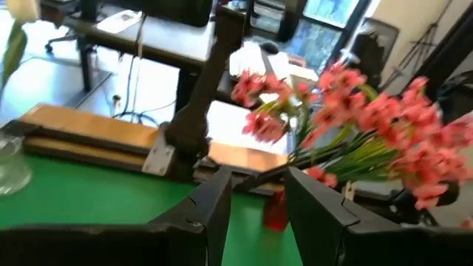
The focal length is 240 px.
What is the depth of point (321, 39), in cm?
327.4
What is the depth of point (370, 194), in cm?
66.3
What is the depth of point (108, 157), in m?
0.53
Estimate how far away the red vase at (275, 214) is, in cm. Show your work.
True size ≈ 7.8 cm
Opposite edges: (275, 193), (275, 230)
Apparent size = 230 - 193 = 37 px
Depth = focal length * true size / apparent size = 240 * 7.8 / 37 = 50.6 cm
